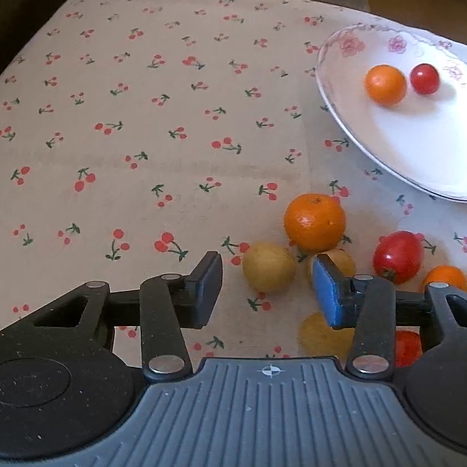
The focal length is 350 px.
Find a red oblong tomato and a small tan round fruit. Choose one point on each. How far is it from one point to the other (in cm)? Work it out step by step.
Red oblong tomato: at (397, 257), depth ≈ 18.5 cm
Small tan round fruit: at (269, 268), depth ≈ 17.1 cm
Gap in the image plane ≈ 7.3 cm
Depth gap = 18.5 − 17.1 = 1.4 cm
Distance = √(gap in the image plane² + depth gap²) = √(7.3² + 1.4²) = 7.4 cm
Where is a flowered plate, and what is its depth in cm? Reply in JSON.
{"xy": [434, 146], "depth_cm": 25.9}
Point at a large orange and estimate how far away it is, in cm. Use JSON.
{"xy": [314, 222], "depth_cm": 18.1}
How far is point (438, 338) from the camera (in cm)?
7.0
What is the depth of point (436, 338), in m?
0.072
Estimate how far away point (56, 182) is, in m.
0.186
